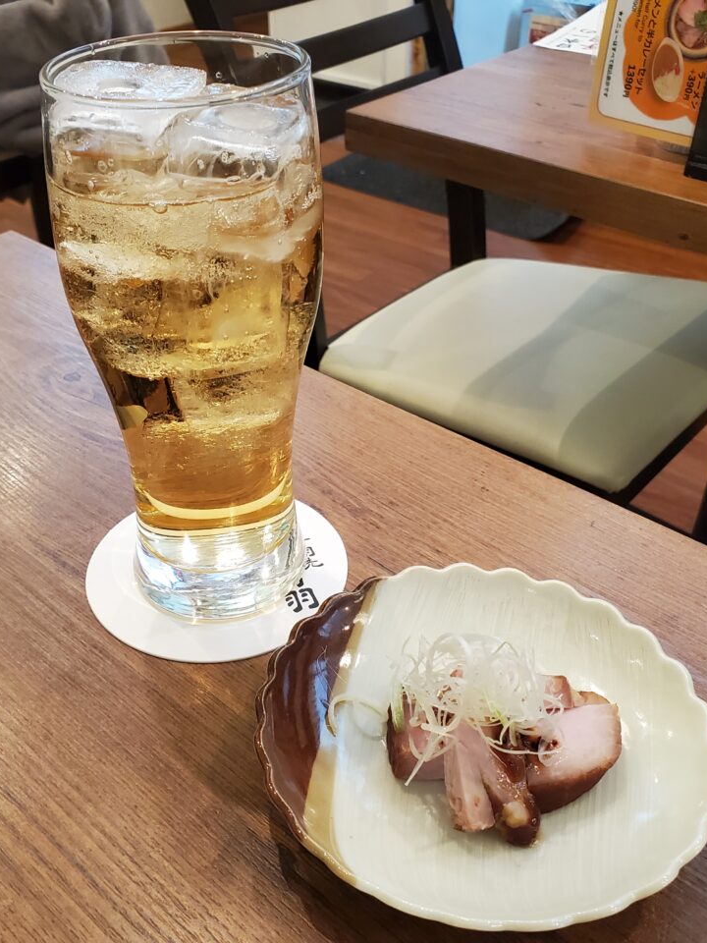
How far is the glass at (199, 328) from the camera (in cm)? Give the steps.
Opposite edges: (173, 33), (213, 620)
Actual size ≈ 18.0 cm
Size in the image = sqrt((213 - 173)^2 + (620 - 33)^2) = 588 px
Focal length ≈ 940 px
Distance = focal length * actual size / size in the image = 940 * 18.0 / 588 = 28.8 cm
